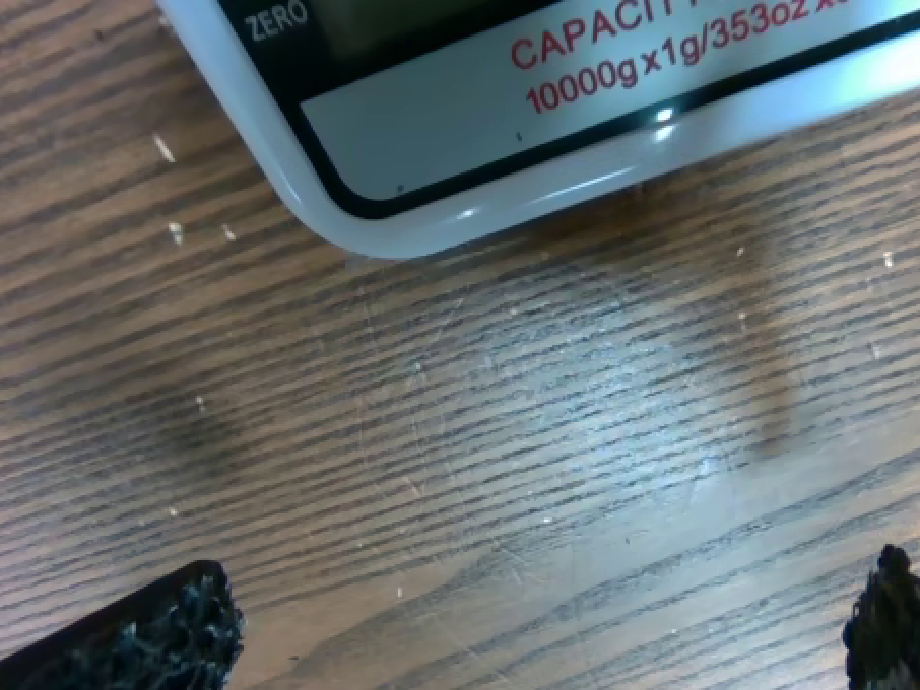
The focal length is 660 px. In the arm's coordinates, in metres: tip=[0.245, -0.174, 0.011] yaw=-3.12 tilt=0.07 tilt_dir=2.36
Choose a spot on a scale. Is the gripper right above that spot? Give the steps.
Scale: pixel (441, 118)
Going straight down, the gripper lands at: (547, 499)
Offset right in the image: about -0.012 m
Offset up in the image: about 0.065 m
Image right, in the arm's axes = (cos(yaw), sin(yaw)) = (cos(-3.12), sin(-3.12)) = (-1.000, -0.022)
Image up, in the arm's axes = (-sin(yaw), cos(yaw)) = (0.022, -1.000)
Move = offset right * image right + offset up * image up = -0.012 * (-1.000, -0.022) + 0.065 * (0.022, -1.000) = (0.013, -0.065) m
Target = tip + move = (0.245, -0.174) + (0.013, -0.065) = (0.258, -0.239) m
Length of the move = sqrt(0.013^2 + (-0.065)^2) = 0.066 m
Lined up (within 0.02 m)? 0.066 >= 0.02, so no
